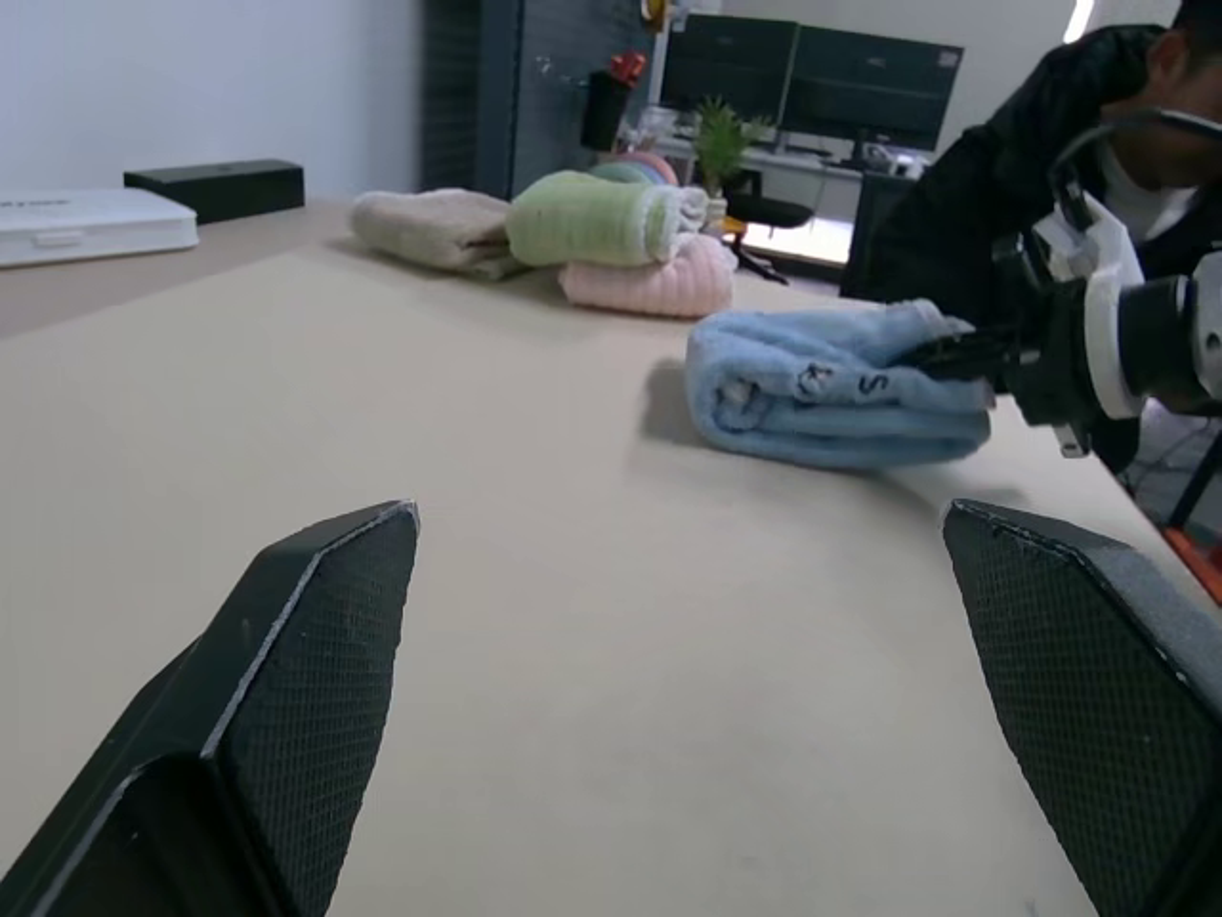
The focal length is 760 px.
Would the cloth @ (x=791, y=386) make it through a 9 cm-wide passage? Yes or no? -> no
